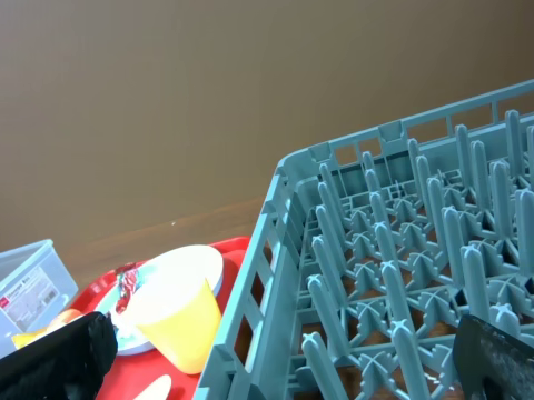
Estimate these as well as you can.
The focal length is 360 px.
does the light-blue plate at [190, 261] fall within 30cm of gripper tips Nope.
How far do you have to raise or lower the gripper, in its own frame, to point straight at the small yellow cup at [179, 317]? Down by 14.1cm.
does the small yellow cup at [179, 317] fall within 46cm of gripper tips Yep.
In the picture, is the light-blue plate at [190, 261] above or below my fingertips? Above.
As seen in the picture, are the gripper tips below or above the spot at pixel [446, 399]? Above.
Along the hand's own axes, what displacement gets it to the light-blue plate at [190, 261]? Left by 12.9cm, down by 21.8cm, forward by 34.9cm.
